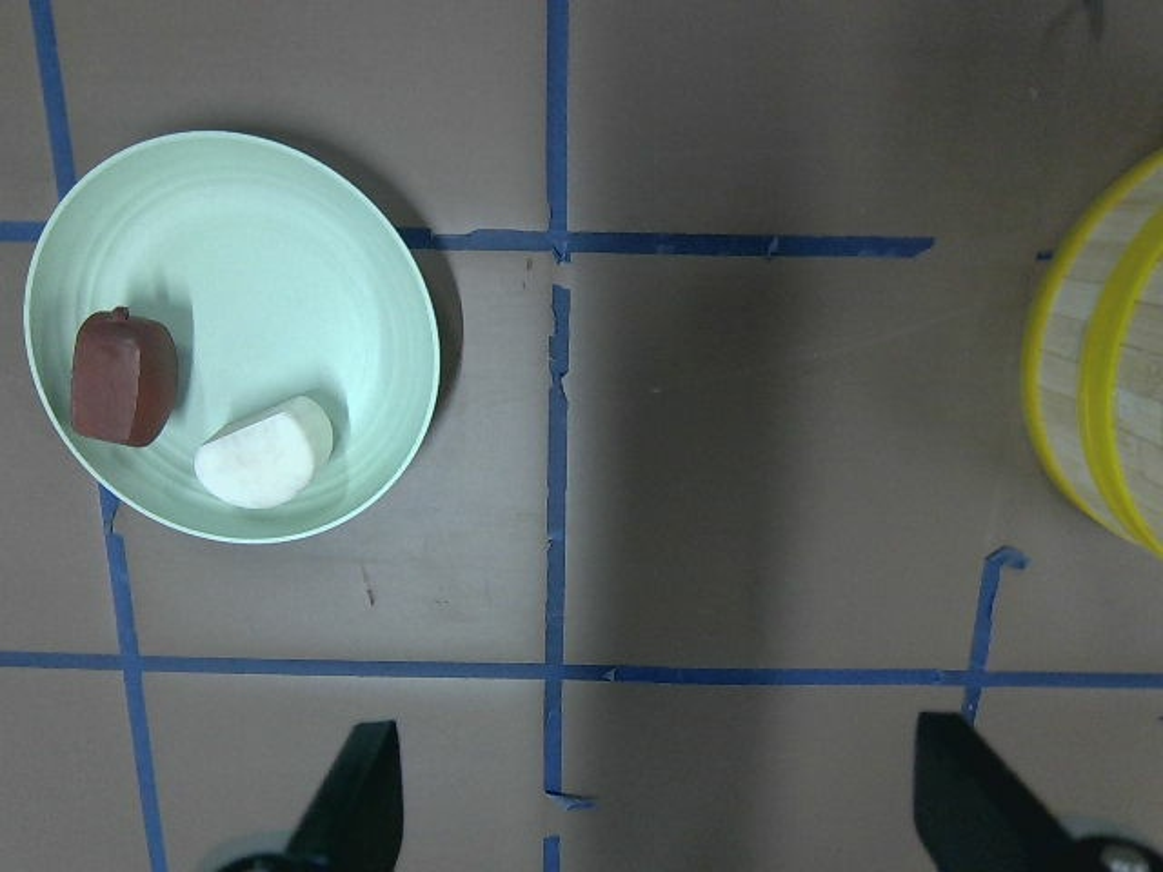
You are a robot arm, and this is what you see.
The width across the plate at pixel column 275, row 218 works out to 19.7 cm.
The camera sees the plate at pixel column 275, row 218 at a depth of 40.8 cm.
